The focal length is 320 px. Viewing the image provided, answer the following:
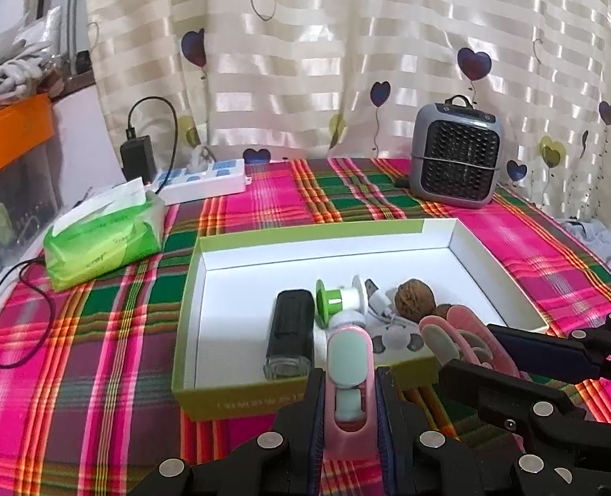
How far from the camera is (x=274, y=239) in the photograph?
27.2 cm

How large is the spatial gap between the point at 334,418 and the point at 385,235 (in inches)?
8.37

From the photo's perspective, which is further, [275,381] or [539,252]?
[539,252]

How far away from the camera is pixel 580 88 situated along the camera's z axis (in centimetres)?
43.8

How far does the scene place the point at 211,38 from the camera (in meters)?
0.37

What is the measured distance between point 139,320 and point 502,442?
27.5 centimetres

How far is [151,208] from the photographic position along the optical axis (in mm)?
311

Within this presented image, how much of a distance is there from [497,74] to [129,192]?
1.939ft

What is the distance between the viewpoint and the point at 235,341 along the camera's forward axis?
0.703 feet

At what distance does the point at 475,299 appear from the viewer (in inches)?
9.55

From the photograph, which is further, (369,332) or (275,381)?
(369,332)

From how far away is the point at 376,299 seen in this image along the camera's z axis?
0.734ft

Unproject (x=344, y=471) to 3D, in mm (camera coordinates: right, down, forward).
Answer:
(17, 115, 138)

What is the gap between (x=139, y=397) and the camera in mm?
176

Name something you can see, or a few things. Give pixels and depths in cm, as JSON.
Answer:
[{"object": "bright green tissue pack", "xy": [105, 235], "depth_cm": 28.3}, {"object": "green-and-white spool", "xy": [340, 299], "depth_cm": 21.2}, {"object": "glossy black cylinder", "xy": [290, 329], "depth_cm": 19.4}]

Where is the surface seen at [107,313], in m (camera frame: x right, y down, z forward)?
(-0.174, 0.050, 0.240)

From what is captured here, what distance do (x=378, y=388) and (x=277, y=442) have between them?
0.135ft

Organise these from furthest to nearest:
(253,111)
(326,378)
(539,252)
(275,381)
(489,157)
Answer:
1. (253,111)
2. (489,157)
3. (539,252)
4. (275,381)
5. (326,378)
